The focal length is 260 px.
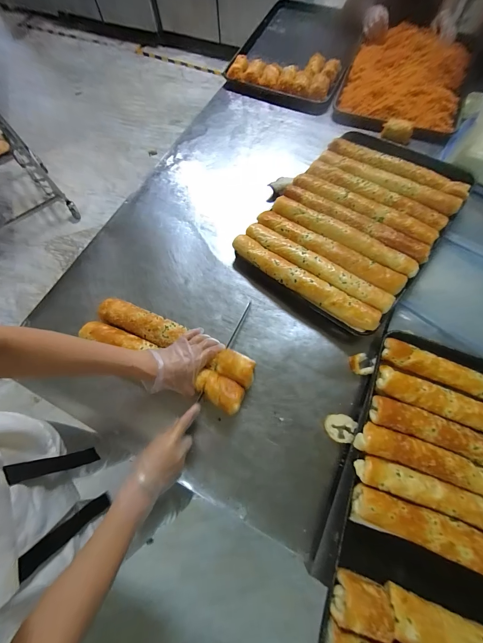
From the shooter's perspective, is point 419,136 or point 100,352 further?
point 419,136

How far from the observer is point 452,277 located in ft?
2.14

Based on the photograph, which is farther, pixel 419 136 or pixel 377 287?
pixel 419 136

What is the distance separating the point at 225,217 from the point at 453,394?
0.79m

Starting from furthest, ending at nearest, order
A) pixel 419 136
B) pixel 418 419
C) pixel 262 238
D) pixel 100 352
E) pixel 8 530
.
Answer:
pixel 419 136 → pixel 262 238 → pixel 418 419 → pixel 100 352 → pixel 8 530

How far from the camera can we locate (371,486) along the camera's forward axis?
1.495ft

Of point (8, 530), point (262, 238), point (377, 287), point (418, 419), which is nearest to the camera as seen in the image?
point (8, 530)

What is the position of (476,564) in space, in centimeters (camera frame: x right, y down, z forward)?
(36.2, 37.5, 40.4)

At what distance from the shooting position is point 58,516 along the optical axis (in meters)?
0.44

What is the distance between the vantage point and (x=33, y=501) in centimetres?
40.2

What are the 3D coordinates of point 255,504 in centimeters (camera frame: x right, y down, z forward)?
(2.6, 34.3, 49.1)

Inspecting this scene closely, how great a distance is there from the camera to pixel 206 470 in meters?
0.51

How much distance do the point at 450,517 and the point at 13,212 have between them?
233.6 cm

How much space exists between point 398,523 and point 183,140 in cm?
110.1

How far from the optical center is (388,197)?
67.2cm

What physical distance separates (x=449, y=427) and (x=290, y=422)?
292mm

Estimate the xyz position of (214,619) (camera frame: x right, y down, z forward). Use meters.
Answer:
(-0.102, 1.135, 0.994)

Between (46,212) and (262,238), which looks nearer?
(262,238)

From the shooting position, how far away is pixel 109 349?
44.7 cm

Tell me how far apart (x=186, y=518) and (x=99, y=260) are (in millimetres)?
1134

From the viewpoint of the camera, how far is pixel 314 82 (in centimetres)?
88.1

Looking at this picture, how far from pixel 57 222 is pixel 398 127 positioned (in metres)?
1.79

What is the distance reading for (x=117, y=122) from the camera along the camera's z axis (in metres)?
1.82
